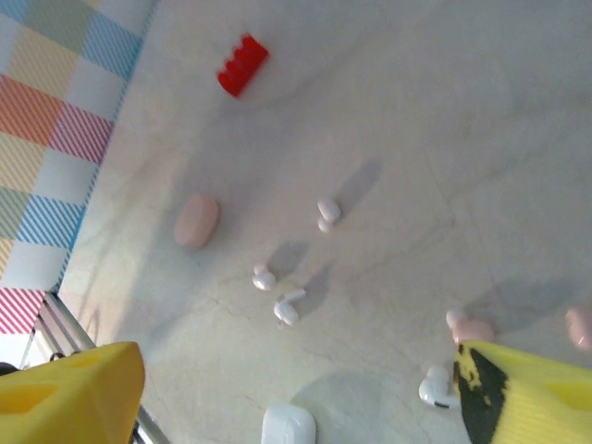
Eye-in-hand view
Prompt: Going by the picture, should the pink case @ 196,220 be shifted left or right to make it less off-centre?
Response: right

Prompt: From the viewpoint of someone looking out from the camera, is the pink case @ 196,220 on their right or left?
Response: left

